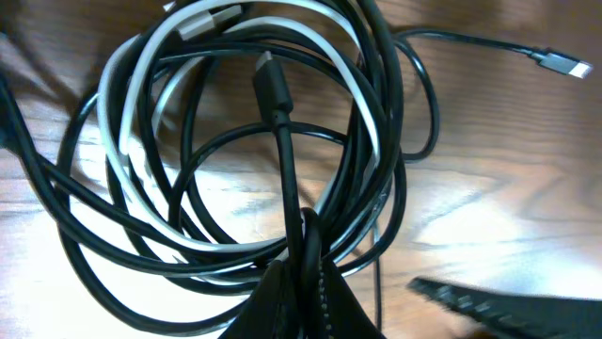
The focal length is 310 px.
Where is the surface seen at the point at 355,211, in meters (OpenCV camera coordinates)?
(0.018, 0.014, 0.104)

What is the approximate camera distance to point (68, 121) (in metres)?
0.118

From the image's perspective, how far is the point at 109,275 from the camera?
0.489ft

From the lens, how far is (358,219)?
105 mm

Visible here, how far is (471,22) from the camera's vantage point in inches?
6.97

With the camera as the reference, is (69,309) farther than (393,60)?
Yes

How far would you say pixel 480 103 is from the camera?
206 mm

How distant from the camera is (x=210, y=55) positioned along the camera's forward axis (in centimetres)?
12.2

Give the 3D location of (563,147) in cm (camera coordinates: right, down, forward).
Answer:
(23.4, -2.0, 27.1)

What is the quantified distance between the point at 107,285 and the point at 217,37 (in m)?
0.131

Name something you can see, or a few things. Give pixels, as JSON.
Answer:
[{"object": "black cable", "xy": [283, 161]}]

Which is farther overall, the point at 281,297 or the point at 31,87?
the point at 31,87

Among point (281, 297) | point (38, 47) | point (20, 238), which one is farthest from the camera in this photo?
point (20, 238)

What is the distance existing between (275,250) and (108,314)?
0.369 feet

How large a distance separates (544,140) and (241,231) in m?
0.258

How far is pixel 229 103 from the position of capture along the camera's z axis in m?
0.140

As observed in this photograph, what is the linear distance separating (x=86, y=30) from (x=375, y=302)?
25.0cm

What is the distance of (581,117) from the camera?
0.865 feet
